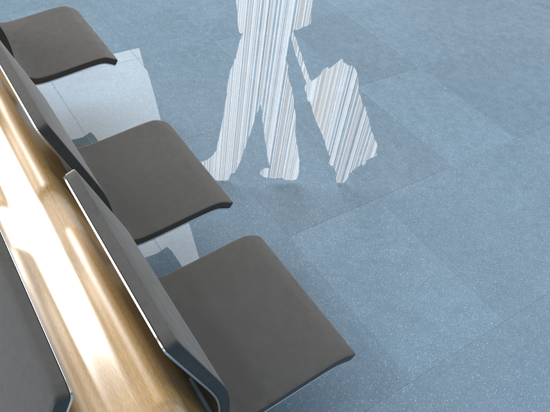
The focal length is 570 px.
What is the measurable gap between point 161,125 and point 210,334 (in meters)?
0.90

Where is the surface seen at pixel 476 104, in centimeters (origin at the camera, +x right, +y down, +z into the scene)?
(113, -57, 322)

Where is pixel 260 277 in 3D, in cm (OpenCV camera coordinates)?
(-4, 21, 168)

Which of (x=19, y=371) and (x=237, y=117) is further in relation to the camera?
(x=237, y=117)

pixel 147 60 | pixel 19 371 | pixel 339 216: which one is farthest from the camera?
pixel 147 60

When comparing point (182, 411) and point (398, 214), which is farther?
point (398, 214)

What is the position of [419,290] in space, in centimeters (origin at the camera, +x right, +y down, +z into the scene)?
(56, 33, 224)

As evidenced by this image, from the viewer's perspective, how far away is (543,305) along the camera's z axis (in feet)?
7.45

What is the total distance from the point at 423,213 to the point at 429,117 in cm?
75

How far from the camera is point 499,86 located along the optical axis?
134 inches

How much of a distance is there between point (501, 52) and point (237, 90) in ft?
7.36

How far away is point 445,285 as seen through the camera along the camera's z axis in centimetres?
228

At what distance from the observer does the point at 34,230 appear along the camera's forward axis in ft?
3.97

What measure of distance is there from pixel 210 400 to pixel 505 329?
1335mm

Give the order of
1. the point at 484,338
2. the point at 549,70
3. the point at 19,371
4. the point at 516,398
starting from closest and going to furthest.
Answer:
the point at 19,371, the point at 516,398, the point at 484,338, the point at 549,70

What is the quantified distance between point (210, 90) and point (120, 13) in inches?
37.2

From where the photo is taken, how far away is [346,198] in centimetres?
256

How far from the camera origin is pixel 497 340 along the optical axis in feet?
6.97

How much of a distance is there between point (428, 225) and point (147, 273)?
159 cm

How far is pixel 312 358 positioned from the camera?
1514 mm

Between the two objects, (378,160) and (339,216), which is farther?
(378,160)

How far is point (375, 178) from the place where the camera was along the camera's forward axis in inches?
105

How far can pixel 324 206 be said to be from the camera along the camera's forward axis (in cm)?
251
